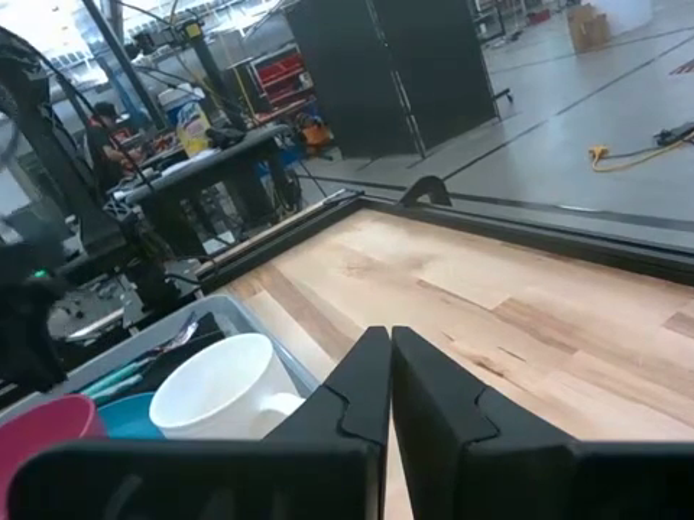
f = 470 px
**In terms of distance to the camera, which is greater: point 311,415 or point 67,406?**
Point 67,406.

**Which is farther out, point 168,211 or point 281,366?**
Point 168,211.

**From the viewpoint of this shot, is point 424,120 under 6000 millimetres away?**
Yes.

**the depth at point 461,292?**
457 millimetres.

